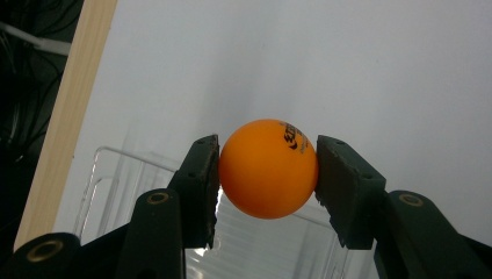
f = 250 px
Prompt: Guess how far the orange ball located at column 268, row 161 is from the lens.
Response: About 0.079 m.

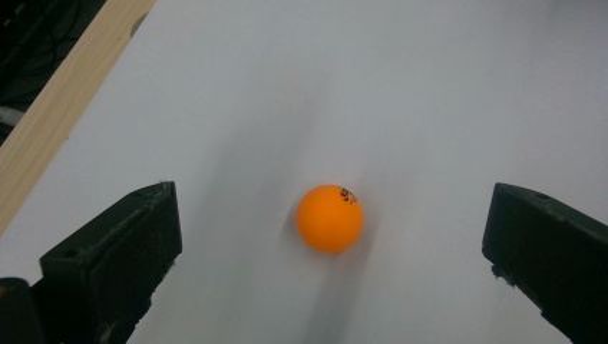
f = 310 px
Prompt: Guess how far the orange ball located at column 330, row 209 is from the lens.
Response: About 0.175 m.

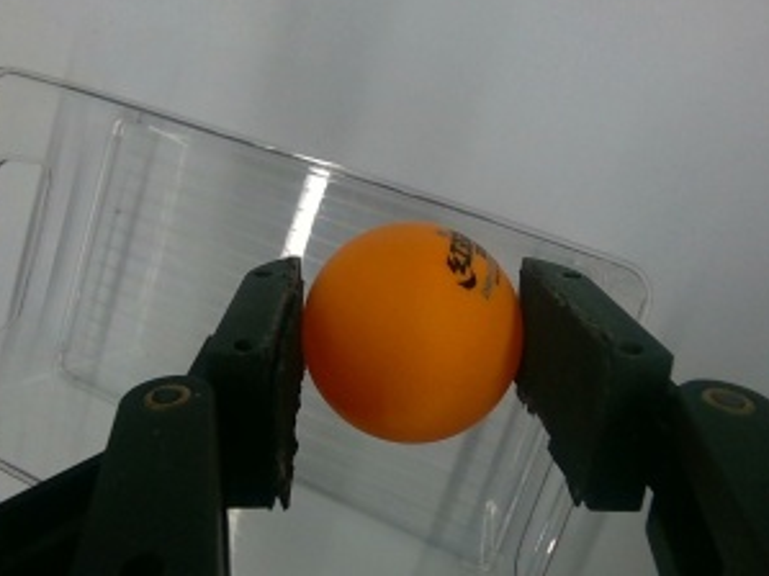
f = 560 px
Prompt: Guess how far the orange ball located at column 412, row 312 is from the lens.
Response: About 0.080 m.

